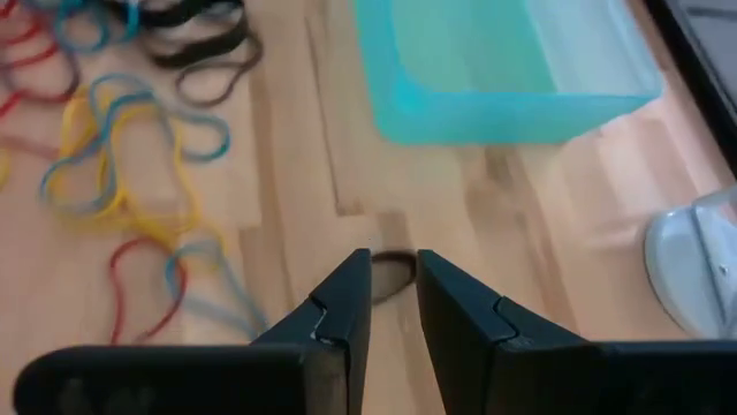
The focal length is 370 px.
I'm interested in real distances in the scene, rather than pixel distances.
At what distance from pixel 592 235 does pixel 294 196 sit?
21.1 cm

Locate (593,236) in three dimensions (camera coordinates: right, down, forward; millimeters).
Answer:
(163, 22, 267)

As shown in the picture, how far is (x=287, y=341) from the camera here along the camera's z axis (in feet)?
0.192

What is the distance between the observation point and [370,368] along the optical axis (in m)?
0.200

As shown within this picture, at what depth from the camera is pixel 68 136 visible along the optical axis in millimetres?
204

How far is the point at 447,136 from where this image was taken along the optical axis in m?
0.253

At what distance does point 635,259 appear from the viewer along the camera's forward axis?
26.9cm

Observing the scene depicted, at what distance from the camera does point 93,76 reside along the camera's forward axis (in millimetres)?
219

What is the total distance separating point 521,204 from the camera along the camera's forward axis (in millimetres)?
262

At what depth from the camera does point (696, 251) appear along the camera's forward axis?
27.3 cm

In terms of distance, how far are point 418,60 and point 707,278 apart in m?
0.262

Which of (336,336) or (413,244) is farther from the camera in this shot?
(413,244)

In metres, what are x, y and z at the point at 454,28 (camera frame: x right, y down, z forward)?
(0.072, -0.146, 0.307)

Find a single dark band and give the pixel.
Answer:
(397,271)

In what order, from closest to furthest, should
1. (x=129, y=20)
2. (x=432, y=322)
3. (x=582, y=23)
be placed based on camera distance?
(x=432, y=322)
(x=129, y=20)
(x=582, y=23)

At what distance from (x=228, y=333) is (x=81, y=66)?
0.179 m

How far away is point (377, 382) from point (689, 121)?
0.362 meters

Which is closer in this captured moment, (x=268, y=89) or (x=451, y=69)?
(x=268, y=89)
